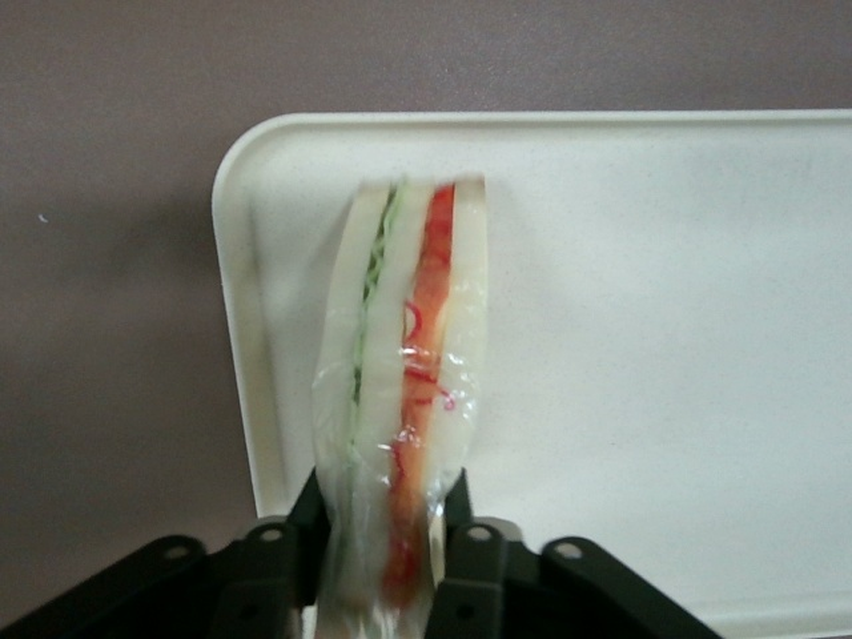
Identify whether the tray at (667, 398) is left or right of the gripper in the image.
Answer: Right, as far as I can tell.
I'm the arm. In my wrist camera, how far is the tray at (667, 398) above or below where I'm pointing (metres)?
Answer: 0.006 metres up in the wrist view.
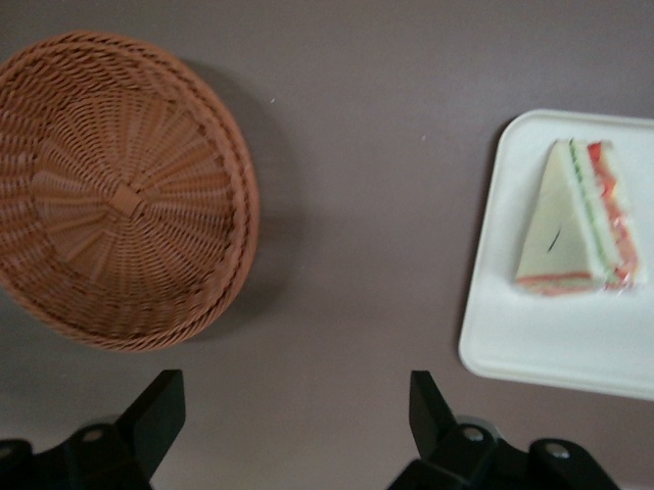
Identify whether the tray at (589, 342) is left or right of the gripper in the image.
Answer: Right, as far as I can tell.
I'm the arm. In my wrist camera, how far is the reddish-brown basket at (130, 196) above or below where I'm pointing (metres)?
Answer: 0.066 metres up in the wrist view.
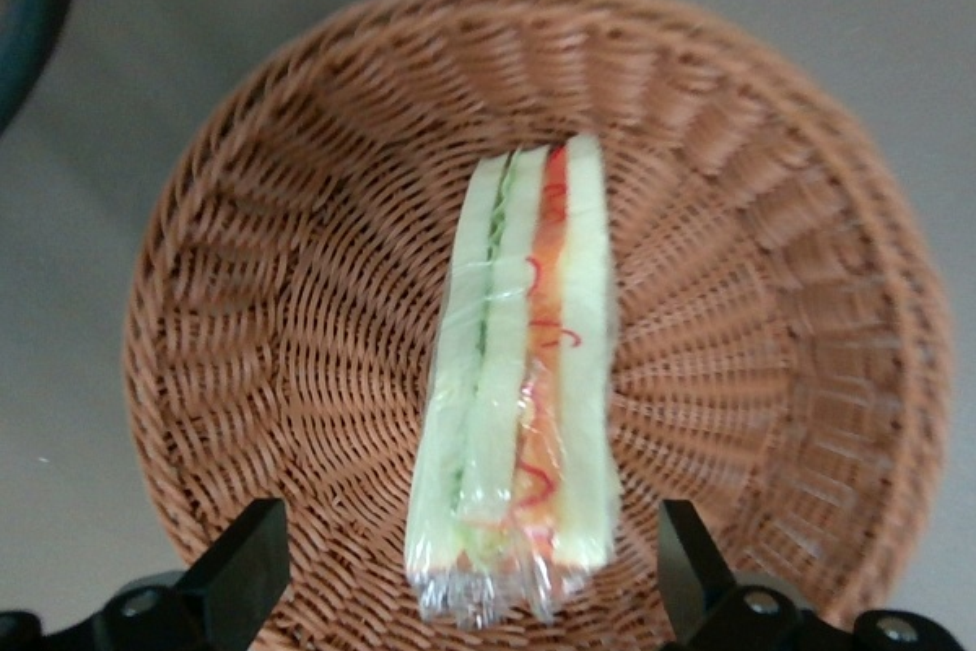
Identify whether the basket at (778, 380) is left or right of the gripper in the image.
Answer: Right, as far as I can tell.
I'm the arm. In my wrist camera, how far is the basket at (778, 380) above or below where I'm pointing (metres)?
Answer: 0.007 metres up in the wrist view.
